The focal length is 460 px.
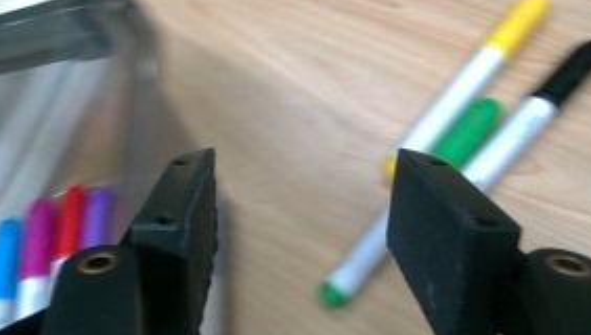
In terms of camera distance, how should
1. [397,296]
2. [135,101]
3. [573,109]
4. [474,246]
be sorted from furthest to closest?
[573,109] > [397,296] > [135,101] > [474,246]

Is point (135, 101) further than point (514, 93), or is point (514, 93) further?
point (514, 93)

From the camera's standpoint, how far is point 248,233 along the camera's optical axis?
25.4 cm

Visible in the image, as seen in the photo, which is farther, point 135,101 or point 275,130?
point 275,130

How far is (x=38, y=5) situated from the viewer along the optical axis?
6.99 inches

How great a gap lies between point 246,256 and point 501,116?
15.6 centimetres

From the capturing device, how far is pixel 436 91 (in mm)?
265

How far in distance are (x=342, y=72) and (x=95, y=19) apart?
15.3cm

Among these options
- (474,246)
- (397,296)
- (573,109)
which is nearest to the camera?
(474,246)

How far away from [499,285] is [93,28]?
0.171 meters

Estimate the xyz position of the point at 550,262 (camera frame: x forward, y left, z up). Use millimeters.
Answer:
(73, -39, -15)

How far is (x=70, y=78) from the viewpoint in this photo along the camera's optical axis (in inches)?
12.70

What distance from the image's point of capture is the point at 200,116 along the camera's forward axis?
29.2cm

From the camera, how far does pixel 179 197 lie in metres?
0.081

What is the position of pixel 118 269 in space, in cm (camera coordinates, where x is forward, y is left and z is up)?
(6.6, 2.7, -1.5)

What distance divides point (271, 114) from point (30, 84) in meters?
0.191

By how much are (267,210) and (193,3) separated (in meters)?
0.176

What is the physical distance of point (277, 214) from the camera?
0.255 metres

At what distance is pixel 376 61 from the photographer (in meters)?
0.281

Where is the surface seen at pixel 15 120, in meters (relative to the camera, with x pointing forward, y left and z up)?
(0.313, 0.203, 0.034)

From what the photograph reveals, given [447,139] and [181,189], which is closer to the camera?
[181,189]

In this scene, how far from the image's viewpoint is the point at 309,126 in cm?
27.3

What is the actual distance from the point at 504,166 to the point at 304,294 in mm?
116
